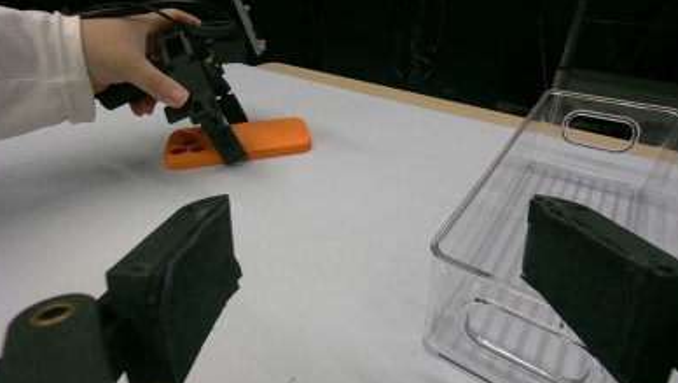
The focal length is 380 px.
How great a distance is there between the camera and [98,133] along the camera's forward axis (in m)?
0.46

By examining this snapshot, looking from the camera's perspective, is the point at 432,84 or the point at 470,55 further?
the point at 432,84

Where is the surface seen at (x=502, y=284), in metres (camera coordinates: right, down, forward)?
(0.067, 0.038, 0.154)

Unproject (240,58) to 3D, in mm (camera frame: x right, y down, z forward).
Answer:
(-94, -127, 365)

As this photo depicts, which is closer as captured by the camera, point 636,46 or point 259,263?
point 259,263

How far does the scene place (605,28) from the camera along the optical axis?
1471mm

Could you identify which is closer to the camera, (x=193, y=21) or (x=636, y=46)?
(x=193, y=21)

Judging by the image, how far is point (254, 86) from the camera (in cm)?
59.3

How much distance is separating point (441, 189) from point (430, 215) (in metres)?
0.04

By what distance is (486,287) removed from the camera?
0.524 feet

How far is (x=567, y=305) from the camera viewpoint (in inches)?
3.29

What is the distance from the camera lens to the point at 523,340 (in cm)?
20.5

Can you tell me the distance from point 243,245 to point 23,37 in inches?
8.89

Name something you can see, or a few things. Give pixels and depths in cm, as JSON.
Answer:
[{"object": "case", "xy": [266, 139], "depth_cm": 41.2}]

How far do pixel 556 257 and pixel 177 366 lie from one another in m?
0.08

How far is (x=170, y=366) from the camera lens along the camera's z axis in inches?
2.46

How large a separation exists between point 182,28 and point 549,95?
0.33 metres

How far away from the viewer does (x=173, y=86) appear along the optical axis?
1.054 feet
